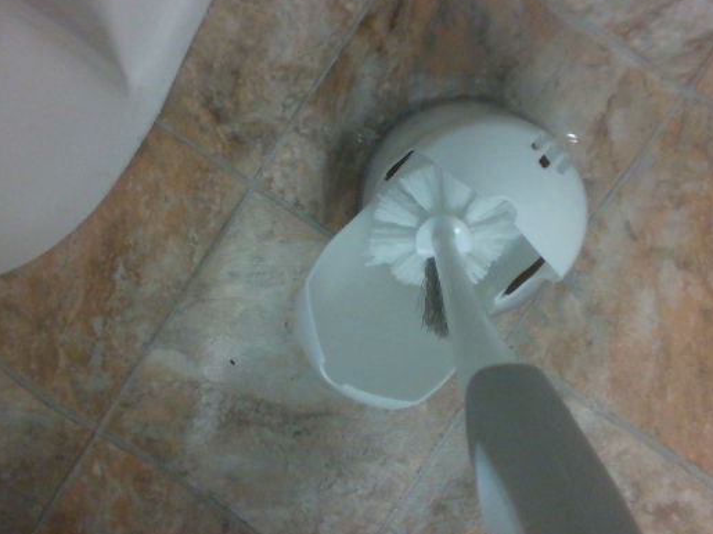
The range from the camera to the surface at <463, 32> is 528 mm.
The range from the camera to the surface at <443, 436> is 552 mm.
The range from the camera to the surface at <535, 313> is 541 mm.
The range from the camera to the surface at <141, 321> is 552 mm.
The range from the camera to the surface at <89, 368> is 556 mm.
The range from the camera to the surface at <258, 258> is 546 mm.
